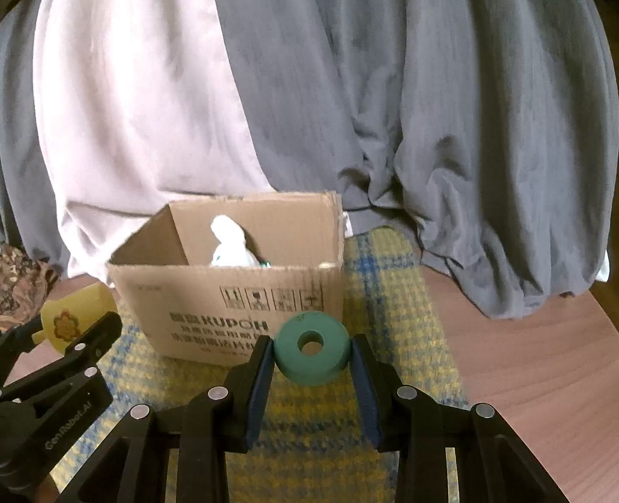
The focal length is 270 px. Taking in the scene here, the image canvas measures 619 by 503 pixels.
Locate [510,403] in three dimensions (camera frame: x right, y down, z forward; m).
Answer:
(0.233, 0.169, 0.205)

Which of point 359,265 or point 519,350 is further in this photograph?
point 359,265

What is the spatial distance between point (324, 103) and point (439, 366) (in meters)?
0.366

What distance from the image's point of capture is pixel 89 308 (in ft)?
0.420

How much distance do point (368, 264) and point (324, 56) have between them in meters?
0.326

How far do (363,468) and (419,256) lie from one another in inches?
14.20

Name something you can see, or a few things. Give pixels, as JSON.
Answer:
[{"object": "green ring", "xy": [311, 355]}]

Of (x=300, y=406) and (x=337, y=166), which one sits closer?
(x=300, y=406)

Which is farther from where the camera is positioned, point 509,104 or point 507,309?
point 507,309

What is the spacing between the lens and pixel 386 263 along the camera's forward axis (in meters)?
0.431

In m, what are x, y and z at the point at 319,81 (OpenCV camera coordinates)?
(0.013, -0.230, 0.309)

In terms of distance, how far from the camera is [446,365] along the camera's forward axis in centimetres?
26.0

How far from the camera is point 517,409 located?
0.195 meters

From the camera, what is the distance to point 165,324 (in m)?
0.244

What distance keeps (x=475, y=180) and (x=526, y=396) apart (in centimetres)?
35.3

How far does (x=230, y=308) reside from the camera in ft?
0.706

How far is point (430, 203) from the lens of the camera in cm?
40.0

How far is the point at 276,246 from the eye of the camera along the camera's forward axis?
1.147 ft
